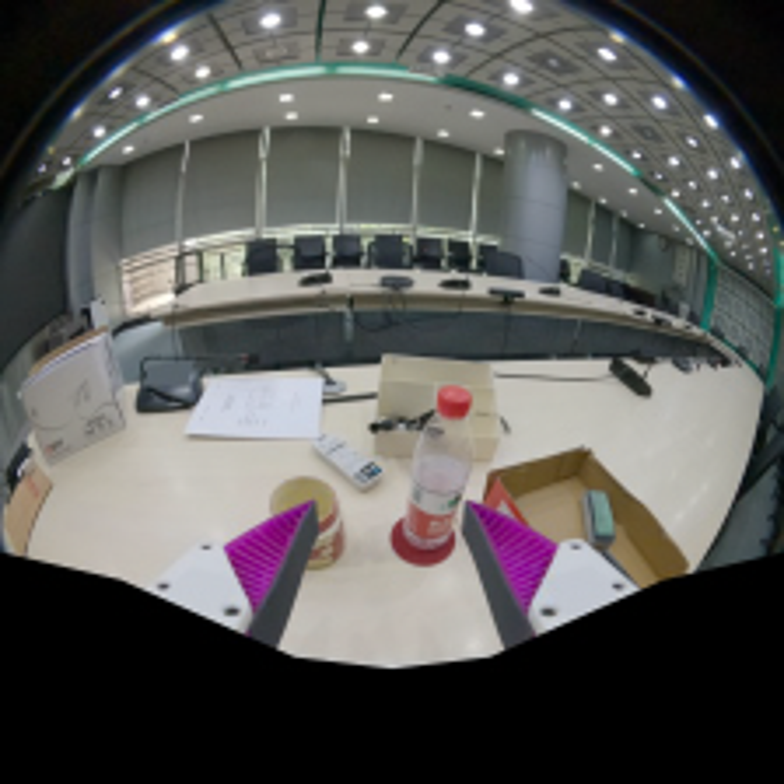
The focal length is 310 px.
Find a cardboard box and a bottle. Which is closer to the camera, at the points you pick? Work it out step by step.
Cardboard box: at (544, 495), depth ≈ 45.3 cm
Bottle: at (446, 449), depth ≈ 26.9 cm
Compare the depths: 26.9 < 45.3
Closer to the camera: bottle
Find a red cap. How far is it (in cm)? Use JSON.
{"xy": [453, 400], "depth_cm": 25.5}
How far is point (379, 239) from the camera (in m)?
4.31
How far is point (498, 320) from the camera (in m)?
2.10
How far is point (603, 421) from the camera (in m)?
0.65
